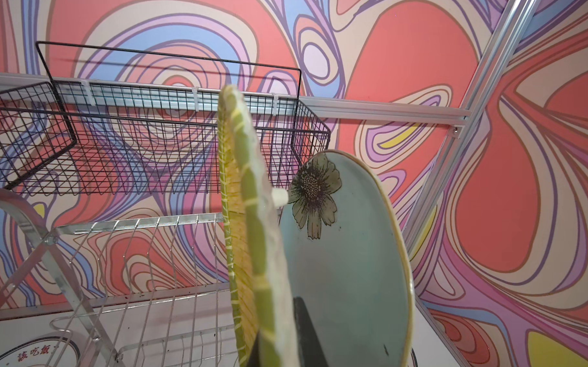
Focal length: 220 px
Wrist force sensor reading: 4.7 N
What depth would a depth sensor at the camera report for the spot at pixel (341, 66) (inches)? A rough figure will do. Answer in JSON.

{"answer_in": 17}

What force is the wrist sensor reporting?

4.7 N

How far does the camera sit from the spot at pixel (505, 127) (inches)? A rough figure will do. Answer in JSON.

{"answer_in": 19}

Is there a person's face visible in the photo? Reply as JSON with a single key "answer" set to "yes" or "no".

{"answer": "no"}

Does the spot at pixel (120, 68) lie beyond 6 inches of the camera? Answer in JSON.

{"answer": true}

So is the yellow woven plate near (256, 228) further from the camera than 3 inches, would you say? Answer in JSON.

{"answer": false}

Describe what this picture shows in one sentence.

A yellow-green item seen edge-on stands in front of a pale blue-green dish with a flower on it, with wire racks and a colorful swirling backdrop behind them.

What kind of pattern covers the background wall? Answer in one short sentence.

It has a swirling pattern of curved, multicolored shapes.

